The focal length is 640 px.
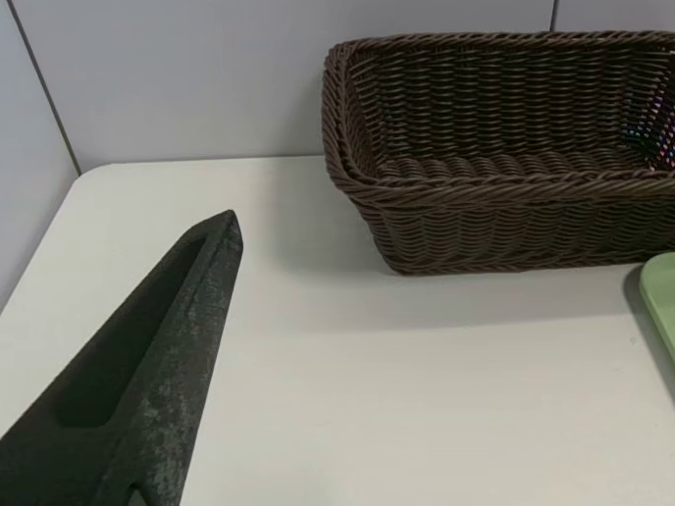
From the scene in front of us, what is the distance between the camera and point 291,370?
0.390 metres

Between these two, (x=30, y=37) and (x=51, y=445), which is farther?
(x=30, y=37)

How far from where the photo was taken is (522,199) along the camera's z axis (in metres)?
0.350

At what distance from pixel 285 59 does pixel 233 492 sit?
0.329 metres

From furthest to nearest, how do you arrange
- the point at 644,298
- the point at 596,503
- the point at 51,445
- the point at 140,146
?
the point at 140,146 > the point at 644,298 > the point at 596,503 > the point at 51,445

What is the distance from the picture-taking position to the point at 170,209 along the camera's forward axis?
1.723 ft

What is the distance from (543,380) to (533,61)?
26.1 cm

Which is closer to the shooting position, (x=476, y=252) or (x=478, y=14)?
(x=476, y=252)

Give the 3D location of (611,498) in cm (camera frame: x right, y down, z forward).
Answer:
(14.0, 12.6, 30.5)

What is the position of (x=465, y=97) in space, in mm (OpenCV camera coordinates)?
(105, -126, 505)

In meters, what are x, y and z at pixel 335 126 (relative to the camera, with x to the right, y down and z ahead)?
(0.000, -0.080, 0.406)

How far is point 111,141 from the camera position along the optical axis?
56.4 centimetres

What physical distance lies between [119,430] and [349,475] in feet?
0.908

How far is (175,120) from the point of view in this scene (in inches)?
21.66

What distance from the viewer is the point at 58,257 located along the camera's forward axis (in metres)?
0.489

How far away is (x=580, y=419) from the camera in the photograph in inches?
13.47

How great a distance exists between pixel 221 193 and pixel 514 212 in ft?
0.853

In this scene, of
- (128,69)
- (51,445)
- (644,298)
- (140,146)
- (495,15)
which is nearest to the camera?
(51,445)

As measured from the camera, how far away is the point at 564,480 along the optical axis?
0.315 meters

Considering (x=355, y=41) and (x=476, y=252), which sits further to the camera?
(x=355, y=41)

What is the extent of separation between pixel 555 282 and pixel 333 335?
0.158 metres

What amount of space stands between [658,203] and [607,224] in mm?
35

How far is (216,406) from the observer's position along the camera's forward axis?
14.73 inches
